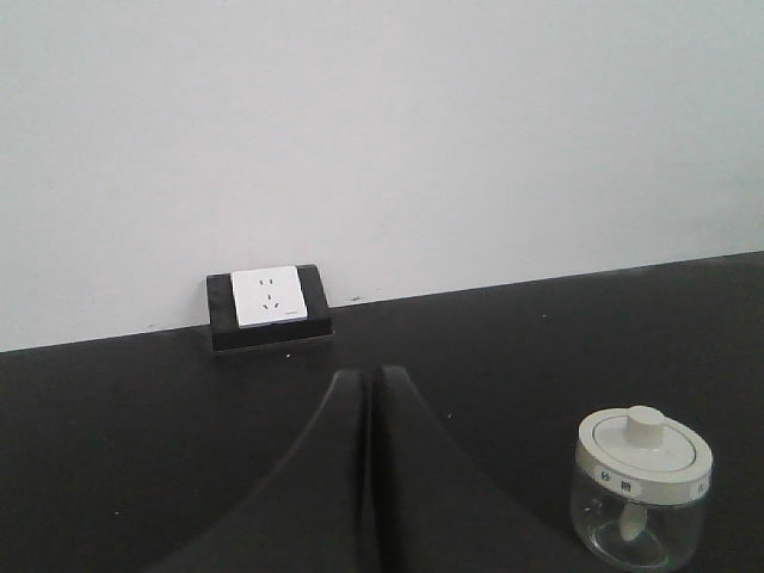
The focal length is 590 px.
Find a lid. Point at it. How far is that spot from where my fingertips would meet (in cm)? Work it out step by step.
Where the fingertips would meet: at (372, 407), depth: about 12.0 cm
Lid: at (640, 454), depth: about 37.6 cm
Forward = object depth - fingertip depth = 37.6 - 12.0 = 25.6 cm
Right of the fingertips: about 17.1 cm
Down from the fingertips: about 9.3 cm
Straight-line distance = sqrt(forward^2 + right^2 + down^2) = sqrt(25.6^2 + 17.1^2 + 9.3^2) = 32.2 cm
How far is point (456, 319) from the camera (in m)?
0.798
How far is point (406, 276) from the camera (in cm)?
87.7
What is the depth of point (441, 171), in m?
0.839
